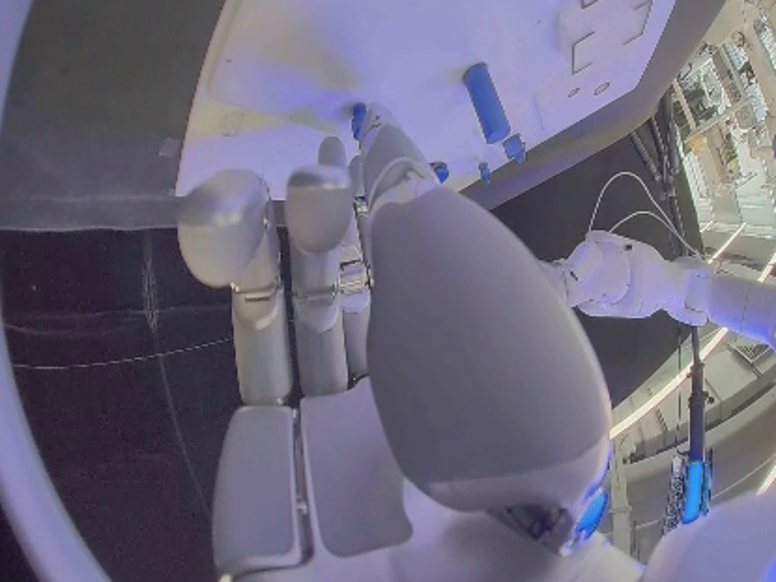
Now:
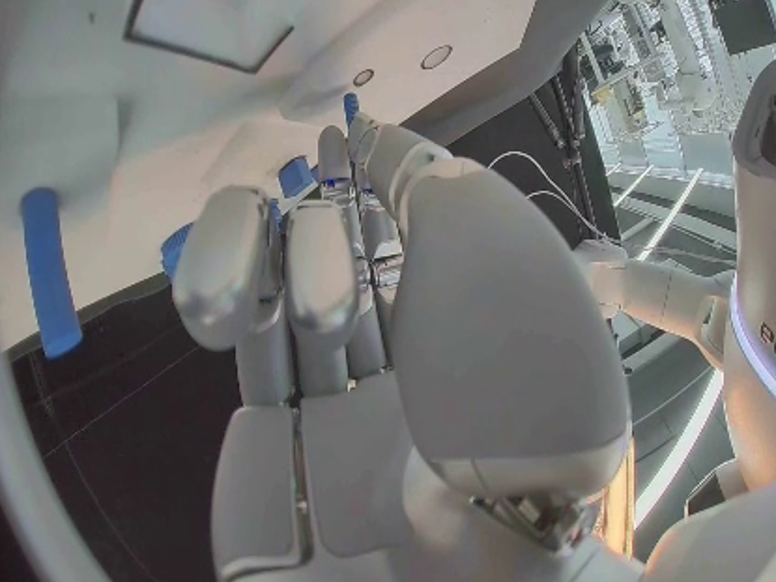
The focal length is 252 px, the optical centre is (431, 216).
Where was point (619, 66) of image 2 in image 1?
[711, 112]
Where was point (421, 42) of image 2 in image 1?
[597, 78]
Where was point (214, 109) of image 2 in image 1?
[525, 82]
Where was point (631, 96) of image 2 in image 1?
[724, 144]
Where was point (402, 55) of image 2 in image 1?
[589, 84]
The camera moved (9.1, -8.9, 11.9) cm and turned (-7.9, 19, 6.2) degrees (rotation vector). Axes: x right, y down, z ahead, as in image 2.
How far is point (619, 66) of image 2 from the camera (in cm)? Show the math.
Match in image 1: (711, 112)
Lens distortion: too large to triangulate
Estimated depth ~ 248.6 cm
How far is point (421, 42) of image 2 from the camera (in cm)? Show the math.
Match in image 1: (597, 78)
Lens distortion: too large to triangulate
Estimated depth ~ 12.8 cm
